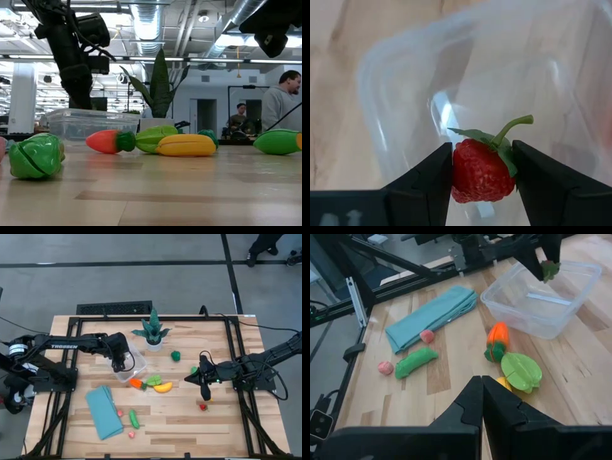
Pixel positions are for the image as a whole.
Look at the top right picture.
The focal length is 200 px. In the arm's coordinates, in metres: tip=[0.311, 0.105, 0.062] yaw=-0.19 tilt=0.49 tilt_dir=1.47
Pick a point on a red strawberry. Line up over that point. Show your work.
Red strawberry: at (479, 174)
Where the gripper would land: (482, 150)
Error right in the image ≈ -0.002 m
Error up in the image ≈ -0.010 m
Image right, in the arm's axes = (cos(yaw), sin(yaw)) = (cos(-0.19), sin(-0.19)) = (0.982, -0.189)
Image up, in the arm's axes = (-sin(yaw), cos(yaw)) = (0.189, 0.982)
Move = error right · image right + error up · image up = -0.002 · (0.982, -0.189) + (-0.010) · (0.189, 0.982) = (-0.004, -0.009) m
New position = tip + move = (0.311, 0.105) + (-0.004, -0.009) = (0.307, 0.096) m
Length of the move = √((-0.004)² + (-0.009)²) = 0.010 m
Lined up before the move (within 0.02 m)? 0.010 < 0.02, so yes
